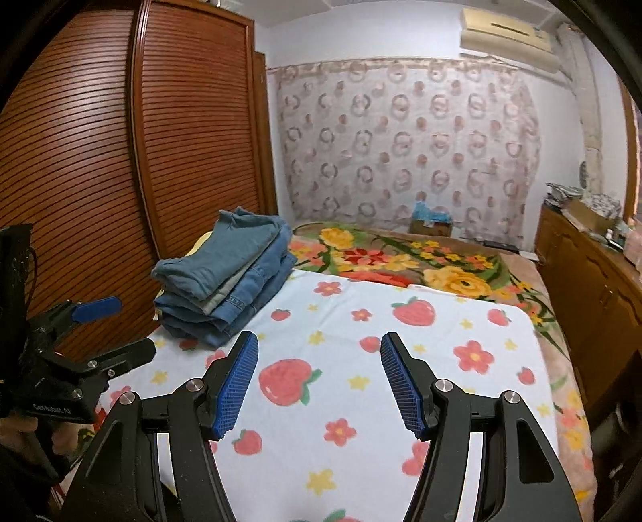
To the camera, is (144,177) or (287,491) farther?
(144,177)

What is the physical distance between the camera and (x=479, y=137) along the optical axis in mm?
1569

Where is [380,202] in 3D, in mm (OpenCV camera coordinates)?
(588, -700, 2219)

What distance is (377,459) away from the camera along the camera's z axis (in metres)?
0.269

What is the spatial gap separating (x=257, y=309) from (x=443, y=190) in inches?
79.53

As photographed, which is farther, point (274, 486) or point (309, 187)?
point (309, 187)

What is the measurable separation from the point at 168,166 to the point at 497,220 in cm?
232.6

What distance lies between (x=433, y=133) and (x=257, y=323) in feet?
6.773

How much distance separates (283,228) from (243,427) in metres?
0.418

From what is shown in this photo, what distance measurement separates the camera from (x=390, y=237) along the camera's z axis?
152.9cm

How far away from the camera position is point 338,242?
1.479 metres

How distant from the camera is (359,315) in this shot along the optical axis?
0.525 metres

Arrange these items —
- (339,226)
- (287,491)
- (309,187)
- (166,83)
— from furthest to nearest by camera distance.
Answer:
(309,187)
(339,226)
(166,83)
(287,491)

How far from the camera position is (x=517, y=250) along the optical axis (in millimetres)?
1708

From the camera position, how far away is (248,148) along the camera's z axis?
1.283 meters

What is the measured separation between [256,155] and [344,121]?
108.5 cm

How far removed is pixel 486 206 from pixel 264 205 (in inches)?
69.63

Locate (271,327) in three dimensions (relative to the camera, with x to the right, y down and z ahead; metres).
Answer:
(-0.084, 0.089, 0.509)

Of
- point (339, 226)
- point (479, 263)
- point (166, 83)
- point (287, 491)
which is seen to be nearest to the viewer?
point (287, 491)

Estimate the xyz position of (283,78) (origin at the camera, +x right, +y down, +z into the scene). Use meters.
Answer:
(-0.282, -1.909, 1.927)

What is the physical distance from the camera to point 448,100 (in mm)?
1522

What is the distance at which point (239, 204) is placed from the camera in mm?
1313

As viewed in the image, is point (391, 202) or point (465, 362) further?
point (391, 202)
